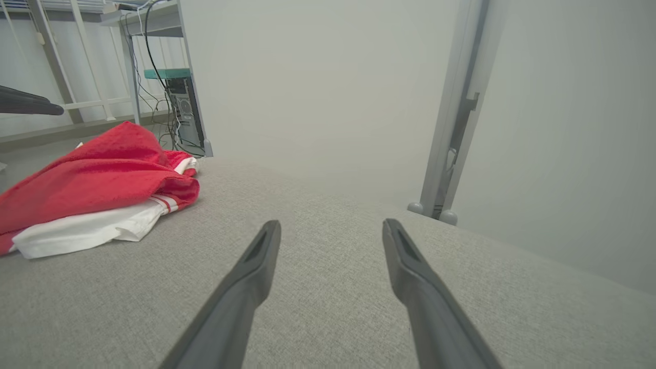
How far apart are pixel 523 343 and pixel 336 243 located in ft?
0.550

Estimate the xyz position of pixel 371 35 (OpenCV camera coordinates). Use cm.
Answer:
(9.5, -36.5, 53.8)

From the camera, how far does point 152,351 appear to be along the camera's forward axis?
0.530ft

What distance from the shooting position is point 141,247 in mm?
252

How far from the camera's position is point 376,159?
0.651 m

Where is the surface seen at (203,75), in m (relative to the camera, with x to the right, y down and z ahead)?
(-0.472, -0.491, 0.951)

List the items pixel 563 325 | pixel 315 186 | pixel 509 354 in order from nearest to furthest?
1. pixel 509 354
2. pixel 563 325
3. pixel 315 186

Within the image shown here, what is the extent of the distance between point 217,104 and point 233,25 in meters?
0.297

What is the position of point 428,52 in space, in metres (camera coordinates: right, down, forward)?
(0.198, -0.298, 0.488)

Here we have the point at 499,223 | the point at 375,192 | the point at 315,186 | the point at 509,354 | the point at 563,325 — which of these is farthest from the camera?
the point at 375,192

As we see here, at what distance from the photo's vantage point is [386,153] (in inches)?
24.72

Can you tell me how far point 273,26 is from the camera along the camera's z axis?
26.64 inches

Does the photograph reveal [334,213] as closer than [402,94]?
Yes

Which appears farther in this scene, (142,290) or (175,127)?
(175,127)

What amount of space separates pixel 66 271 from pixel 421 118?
1.974 ft

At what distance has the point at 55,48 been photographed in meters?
1.685

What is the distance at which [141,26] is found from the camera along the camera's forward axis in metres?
1.133

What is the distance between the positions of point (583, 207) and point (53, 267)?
75.3 cm

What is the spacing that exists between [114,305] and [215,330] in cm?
19.7

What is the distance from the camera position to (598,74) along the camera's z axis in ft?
1.188

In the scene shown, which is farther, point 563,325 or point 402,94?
point 402,94

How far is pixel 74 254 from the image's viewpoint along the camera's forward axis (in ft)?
0.801

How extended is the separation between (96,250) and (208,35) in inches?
34.62
